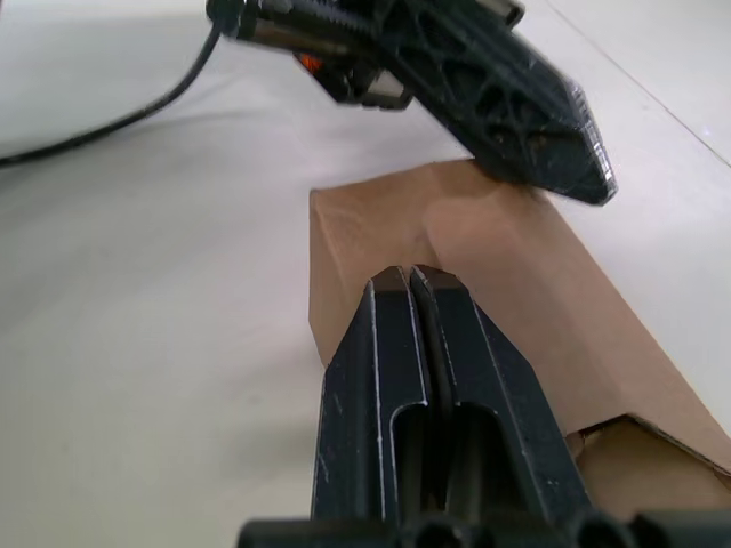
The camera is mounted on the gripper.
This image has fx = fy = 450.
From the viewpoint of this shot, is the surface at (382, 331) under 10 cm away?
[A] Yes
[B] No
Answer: [A]
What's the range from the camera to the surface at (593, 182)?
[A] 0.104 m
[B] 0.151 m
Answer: [A]
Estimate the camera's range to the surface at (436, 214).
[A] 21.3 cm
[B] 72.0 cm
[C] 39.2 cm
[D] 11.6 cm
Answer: [D]
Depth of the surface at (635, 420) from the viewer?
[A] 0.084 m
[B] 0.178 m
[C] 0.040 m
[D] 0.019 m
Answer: [A]
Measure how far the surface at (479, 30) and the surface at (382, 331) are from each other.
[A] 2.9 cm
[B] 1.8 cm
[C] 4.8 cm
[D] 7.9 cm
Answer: [D]
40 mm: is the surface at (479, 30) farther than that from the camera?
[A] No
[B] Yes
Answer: [B]
